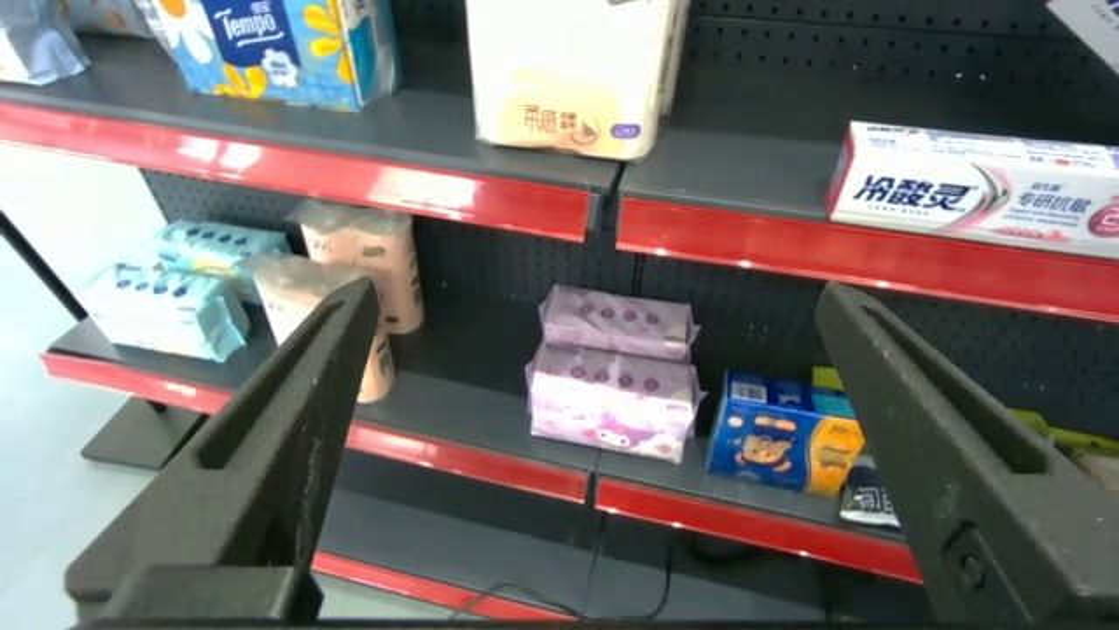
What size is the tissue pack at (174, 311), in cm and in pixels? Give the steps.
True size ≈ 23.8 cm
Edges: (80, 295), (249, 324)
Size in the image = sqrt((249 - 80)^2 + (324 - 295)^2) = 171 px
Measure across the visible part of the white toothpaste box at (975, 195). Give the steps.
True size ≈ 6.9 cm
Edges: (971, 238), (982, 136)
Size in the image = sqrt((982 - 971)^2 + (238 - 136)^2) = 103 px
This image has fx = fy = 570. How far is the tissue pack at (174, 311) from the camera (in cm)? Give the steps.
Depth = focal length * true size / size in the image = 570 * 23.8 / 171 = 79.3 cm
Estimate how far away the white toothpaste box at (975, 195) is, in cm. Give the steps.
Depth = focal length * true size / size in the image = 570 * 6.9 / 103 = 38.2 cm
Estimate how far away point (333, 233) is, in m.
0.743
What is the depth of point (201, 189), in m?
0.944
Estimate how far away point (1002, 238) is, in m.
0.394
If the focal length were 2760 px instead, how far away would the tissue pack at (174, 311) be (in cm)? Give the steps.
Depth = focal length * true size / size in the image = 2760 * 23.8 / 171 = 384.1 cm
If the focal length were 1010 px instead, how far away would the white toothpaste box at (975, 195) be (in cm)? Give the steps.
Depth = focal length * true size / size in the image = 1010 * 6.9 / 103 = 67.7 cm
